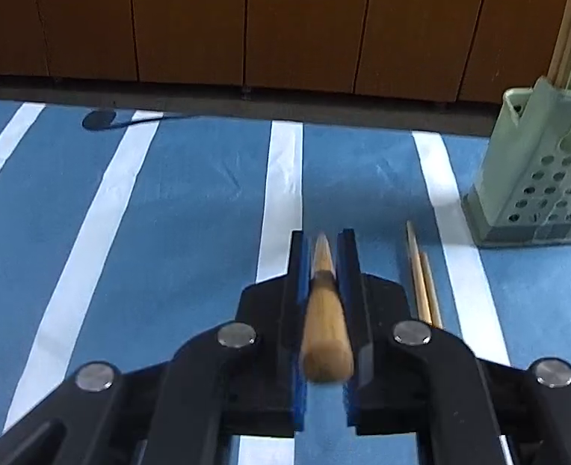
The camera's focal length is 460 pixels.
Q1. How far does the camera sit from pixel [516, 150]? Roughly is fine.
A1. Around 274 mm.

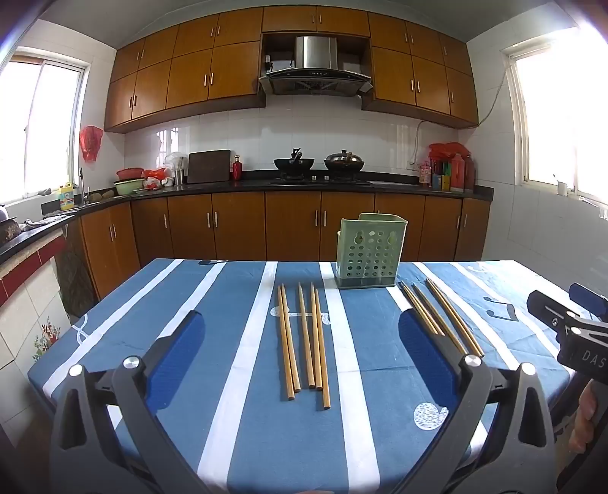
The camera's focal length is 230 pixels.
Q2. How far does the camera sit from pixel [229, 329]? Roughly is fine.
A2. Around 340 mm.

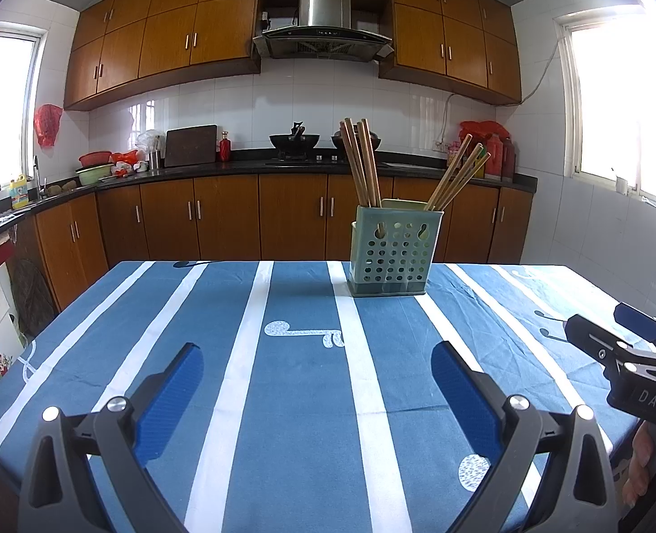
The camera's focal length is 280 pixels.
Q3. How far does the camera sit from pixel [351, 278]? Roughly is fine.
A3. Around 460 mm.

